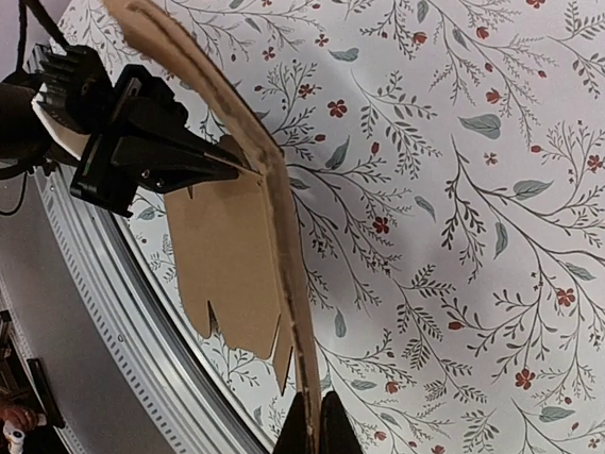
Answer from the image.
1. Let me know the depth of the sheet at (231, 254). (Unit: cm) Round it.
34 centimeters.
2. Let me know the depth of the spot at pixel (127, 232). (Unit: cm) Round it.
42 centimeters.
3. Let me know the depth of the spot at pixel (373, 234). (Unit: cm) Round it.
29 centimeters.
